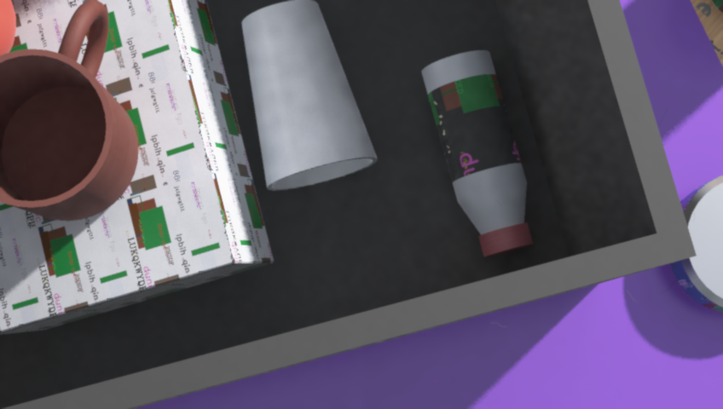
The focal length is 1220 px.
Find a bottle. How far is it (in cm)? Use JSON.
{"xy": [480, 148], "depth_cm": 71.6}
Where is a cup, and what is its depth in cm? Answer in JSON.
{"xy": [302, 98], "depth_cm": 69.9}
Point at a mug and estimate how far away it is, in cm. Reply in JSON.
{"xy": [64, 126], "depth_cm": 66.2}
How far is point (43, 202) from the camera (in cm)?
57.6
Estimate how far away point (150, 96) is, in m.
0.666
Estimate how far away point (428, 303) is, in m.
0.532
